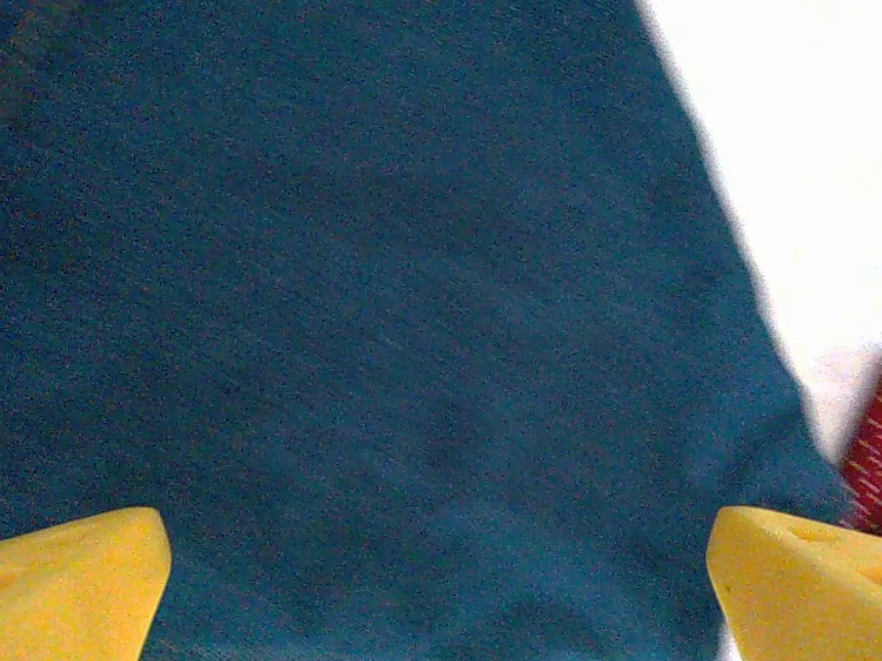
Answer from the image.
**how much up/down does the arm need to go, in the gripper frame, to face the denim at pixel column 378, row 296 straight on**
0.7cm up

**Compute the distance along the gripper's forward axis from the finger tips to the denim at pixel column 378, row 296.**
9.2cm

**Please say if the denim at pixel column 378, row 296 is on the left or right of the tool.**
left

